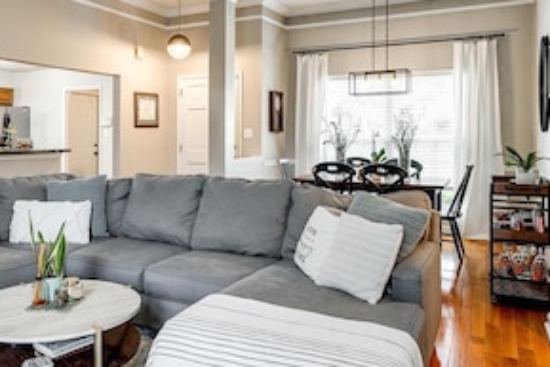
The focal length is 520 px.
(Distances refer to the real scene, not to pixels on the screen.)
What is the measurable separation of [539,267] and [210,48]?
12.2 feet

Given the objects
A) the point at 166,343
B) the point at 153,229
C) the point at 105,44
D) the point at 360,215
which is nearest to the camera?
the point at 166,343

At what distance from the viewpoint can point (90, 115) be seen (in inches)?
320

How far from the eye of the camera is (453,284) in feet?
15.1

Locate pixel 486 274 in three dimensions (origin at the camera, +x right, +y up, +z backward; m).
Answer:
(1.80, -0.76, -4.90)

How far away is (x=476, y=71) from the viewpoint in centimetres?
613

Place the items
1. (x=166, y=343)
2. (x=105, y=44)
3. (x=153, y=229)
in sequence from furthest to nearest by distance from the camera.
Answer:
(x=105, y=44) > (x=153, y=229) > (x=166, y=343)

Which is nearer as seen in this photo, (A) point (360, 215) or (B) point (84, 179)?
(A) point (360, 215)

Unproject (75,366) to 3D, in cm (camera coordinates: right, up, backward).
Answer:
(-84, -75, -216)

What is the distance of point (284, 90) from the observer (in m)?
7.13

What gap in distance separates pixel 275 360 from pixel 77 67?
4516 millimetres

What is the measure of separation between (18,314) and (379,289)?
1.60 metres

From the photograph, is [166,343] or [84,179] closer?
[166,343]

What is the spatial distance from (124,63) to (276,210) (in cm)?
369

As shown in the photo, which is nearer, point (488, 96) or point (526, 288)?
point (526, 288)

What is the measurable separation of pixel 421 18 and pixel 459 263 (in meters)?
3.06

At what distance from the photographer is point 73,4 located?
5.24 m

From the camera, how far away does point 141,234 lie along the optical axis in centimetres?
357

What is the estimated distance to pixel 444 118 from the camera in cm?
650

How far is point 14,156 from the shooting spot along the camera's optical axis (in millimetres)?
4798

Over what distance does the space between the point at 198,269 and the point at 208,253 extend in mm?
309

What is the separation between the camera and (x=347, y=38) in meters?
6.80

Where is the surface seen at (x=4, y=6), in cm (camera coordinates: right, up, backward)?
(-254, 166, -446)
